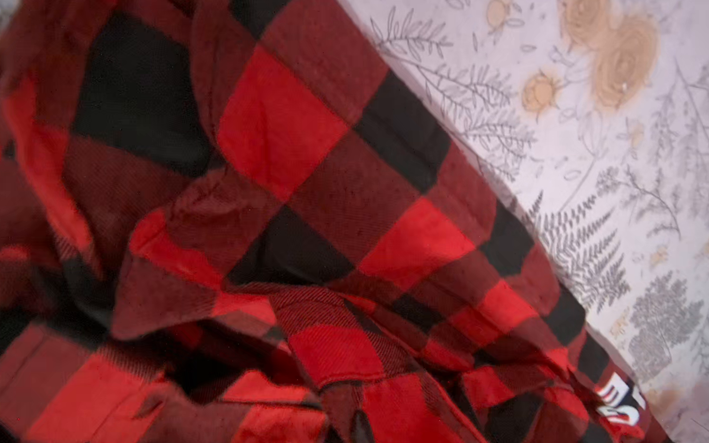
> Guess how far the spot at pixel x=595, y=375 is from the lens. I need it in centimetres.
About 23.5 centimetres.
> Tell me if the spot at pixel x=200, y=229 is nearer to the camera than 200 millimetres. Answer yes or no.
Yes.
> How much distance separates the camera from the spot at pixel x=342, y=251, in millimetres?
About 133 millimetres.
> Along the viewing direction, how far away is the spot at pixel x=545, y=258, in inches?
About 7.1 inches.
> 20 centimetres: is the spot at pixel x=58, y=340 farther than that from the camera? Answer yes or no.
No.
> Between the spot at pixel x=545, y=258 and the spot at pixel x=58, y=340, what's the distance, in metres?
About 0.221 metres.
